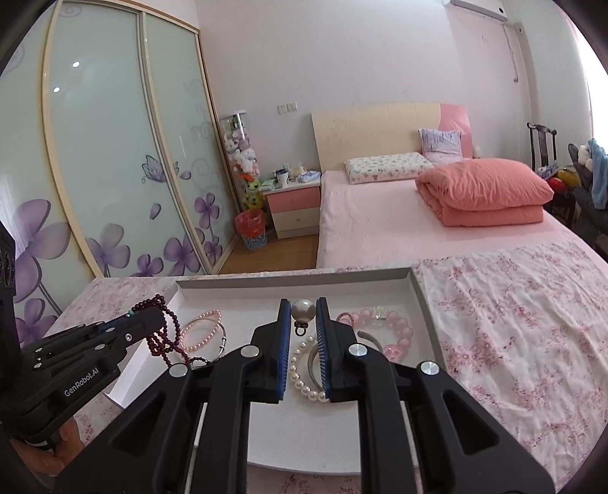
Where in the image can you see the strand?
[176,323]

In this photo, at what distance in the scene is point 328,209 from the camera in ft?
4.322

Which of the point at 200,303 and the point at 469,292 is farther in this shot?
the point at 200,303

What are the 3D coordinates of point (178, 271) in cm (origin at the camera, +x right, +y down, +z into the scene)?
(-81.3, 16.2, 136.9)

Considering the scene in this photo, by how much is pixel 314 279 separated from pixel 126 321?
20.5 cm

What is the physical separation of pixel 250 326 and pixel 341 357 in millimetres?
207

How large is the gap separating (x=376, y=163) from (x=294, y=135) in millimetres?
792

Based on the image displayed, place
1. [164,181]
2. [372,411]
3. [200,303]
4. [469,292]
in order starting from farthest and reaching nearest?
1. [164,181]
2. [200,303]
3. [469,292]
4. [372,411]

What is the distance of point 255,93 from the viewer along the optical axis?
1.759 metres

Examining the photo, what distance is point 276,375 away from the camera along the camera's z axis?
0.218ft

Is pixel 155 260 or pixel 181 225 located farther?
pixel 181 225

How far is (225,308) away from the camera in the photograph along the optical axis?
289mm

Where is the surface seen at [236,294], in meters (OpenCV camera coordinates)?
(-0.089, 0.063, 0.298)

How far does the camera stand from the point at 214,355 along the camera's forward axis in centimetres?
22.5

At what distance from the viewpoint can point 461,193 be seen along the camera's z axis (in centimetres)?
80.6

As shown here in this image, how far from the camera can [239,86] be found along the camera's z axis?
1.727 m

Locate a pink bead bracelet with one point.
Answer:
(395, 326)

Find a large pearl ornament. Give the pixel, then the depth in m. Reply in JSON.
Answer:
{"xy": [303, 310], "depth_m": 0.119}

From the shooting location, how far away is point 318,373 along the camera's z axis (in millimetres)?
183

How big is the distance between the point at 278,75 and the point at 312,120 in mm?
547
